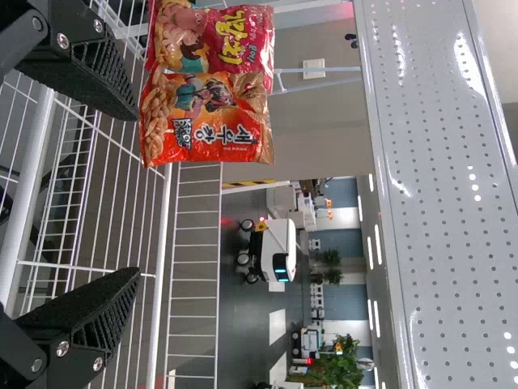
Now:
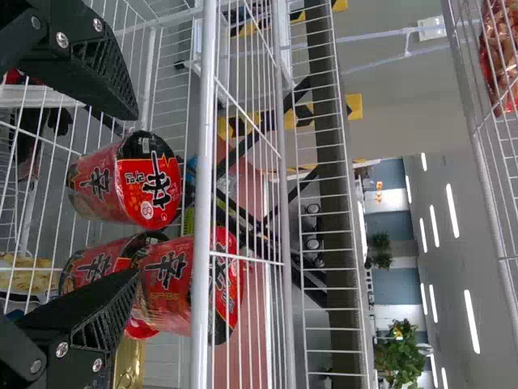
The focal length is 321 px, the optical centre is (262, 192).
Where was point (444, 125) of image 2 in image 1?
hidden
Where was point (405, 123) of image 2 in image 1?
[356, 146]
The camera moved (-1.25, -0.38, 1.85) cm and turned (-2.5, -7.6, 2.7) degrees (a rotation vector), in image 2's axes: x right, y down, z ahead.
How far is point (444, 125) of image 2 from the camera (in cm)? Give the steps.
Same point in image 1: hidden, so can't triangulate
Depth by eye: about 176.6 cm
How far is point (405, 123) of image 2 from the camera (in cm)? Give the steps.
Same point in image 1: (356, 146)
Lens distortion: small
Without the rotation = (356, 146) rotated by (2.5, 7.6, -2.7) degrees = (403, 123)
Parallax in x = 403 - 405 = -2 px, too small to triangulate
Depth by eye: about 174.5 cm
